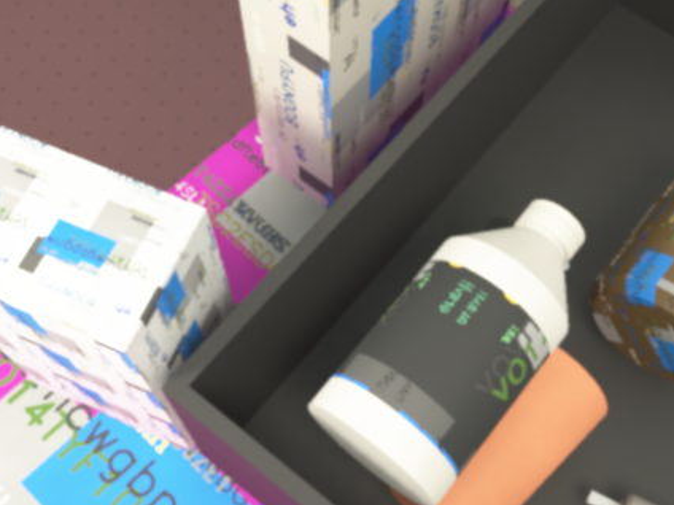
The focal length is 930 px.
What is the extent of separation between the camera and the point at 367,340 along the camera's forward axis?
0.393 meters

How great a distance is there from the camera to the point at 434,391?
366mm

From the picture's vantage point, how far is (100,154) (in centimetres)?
129.9

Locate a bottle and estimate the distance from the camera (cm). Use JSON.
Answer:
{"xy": [453, 353], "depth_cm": 37.1}

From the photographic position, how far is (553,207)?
1.368 ft

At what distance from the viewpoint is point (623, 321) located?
1.550ft

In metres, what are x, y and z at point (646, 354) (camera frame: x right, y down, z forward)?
(0.164, 0.054, 0.482)

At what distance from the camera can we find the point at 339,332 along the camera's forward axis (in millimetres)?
513

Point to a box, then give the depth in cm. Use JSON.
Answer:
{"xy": [80, 277], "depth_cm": 35.4}

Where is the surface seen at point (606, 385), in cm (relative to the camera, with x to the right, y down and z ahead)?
(14.7, 7.3, 49.8)

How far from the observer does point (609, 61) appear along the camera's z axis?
590mm

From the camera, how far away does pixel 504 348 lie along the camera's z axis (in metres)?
0.377
